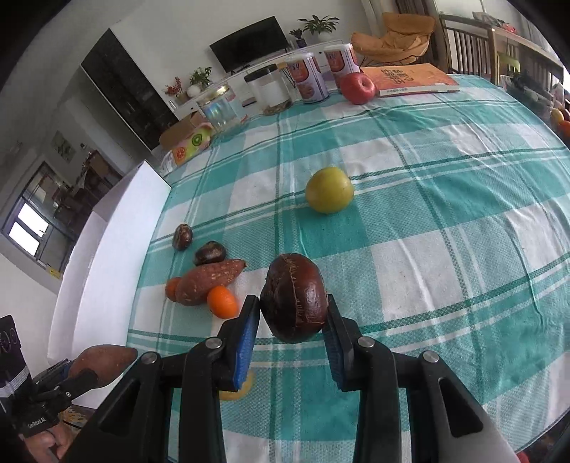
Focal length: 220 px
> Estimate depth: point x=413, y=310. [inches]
Close to 6 in.
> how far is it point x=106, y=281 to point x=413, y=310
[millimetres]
408 mm or so.
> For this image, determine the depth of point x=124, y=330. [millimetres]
267 mm from the camera.
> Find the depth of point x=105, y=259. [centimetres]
That's 26 cm.
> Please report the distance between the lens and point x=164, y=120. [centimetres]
The depth is 241 cm.
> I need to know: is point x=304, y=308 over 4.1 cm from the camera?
yes
